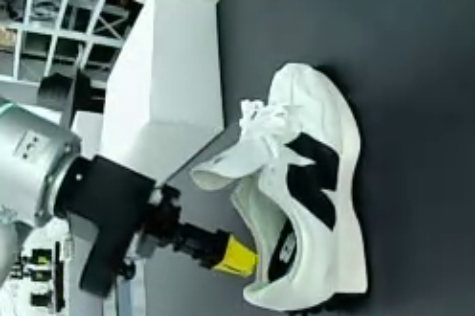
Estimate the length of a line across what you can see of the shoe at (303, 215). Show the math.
Actual size ≈ 23.3 cm
Edges: (254, 102), (337, 294)
Size in the image = √((337 − 254)² + (294 − 102)²) = 209 px
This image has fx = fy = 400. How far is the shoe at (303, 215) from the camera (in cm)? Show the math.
Distance from the camera = focal length × actual size / size in the image = 400 × 23.3 / 209 = 44.6 cm
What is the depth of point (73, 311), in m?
2.20
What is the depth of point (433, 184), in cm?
34.7
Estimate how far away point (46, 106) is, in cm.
439.8
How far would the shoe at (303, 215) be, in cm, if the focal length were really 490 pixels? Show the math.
Distance from the camera = focal length × actual size / size in the image = 490 × 23.3 / 209 = 54.6 cm
